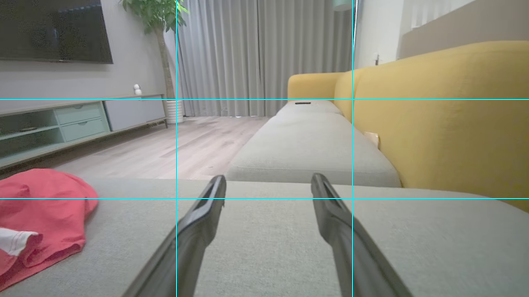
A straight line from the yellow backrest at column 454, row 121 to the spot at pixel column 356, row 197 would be 0.32 meters long.
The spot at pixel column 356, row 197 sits 0.40 meters from the camera.
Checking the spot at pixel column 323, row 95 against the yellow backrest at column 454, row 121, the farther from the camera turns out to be the spot at pixel column 323, row 95.
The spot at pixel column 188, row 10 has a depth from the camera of 3.62 meters.
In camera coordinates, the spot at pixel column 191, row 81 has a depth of 3.94 meters.
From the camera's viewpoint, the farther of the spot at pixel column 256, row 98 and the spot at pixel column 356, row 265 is the spot at pixel column 256, row 98.
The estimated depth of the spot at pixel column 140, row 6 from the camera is 2.81 meters.
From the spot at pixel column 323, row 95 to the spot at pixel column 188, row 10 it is 2.71 meters.
